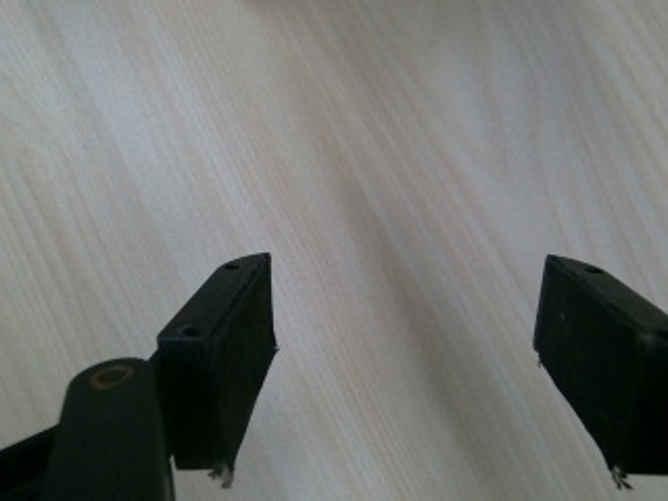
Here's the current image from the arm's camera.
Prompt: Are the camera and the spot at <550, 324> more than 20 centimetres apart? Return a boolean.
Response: False

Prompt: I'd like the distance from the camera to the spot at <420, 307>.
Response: 18 centimetres.

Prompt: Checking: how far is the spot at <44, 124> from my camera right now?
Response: 19 centimetres.

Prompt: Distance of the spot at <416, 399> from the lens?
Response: 18 centimetres.

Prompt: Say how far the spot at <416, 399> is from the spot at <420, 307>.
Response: 4 centimetres.

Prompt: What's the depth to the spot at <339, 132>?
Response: 18 centimetres.

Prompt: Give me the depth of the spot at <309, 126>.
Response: 18 centimetres.

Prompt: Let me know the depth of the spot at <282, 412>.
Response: 18 centimetres.

